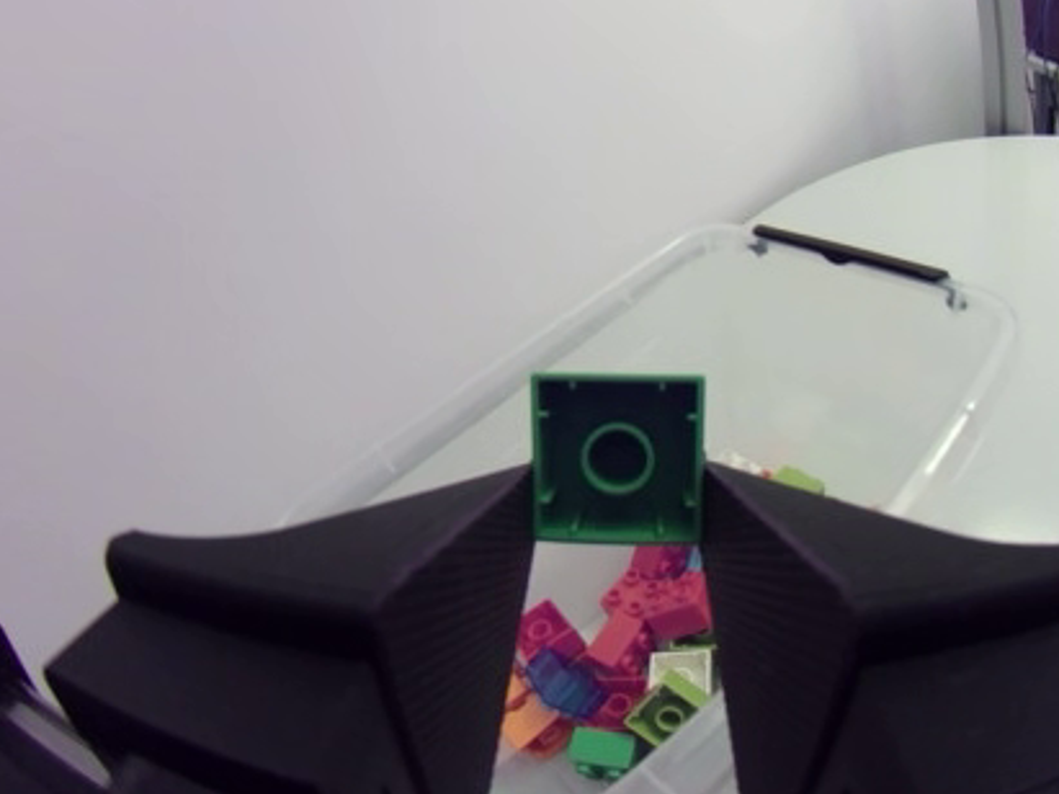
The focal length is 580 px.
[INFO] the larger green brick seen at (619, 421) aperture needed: 30 millimetres
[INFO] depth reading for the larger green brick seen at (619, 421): 103 millimetres
